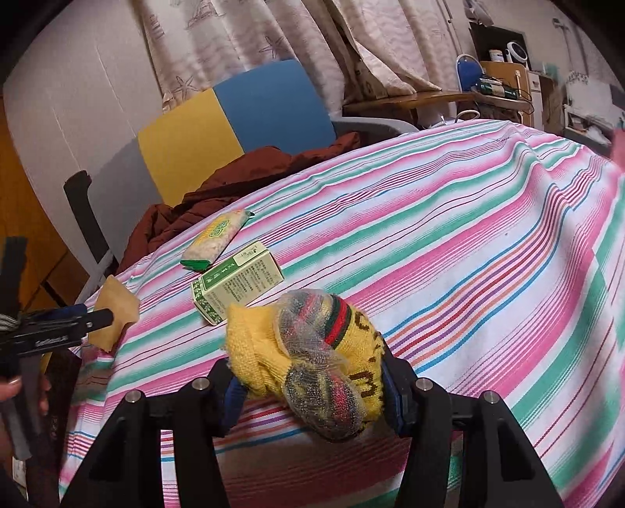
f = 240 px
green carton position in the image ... (236, 281)
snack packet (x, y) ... (217, 238)
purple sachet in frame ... False
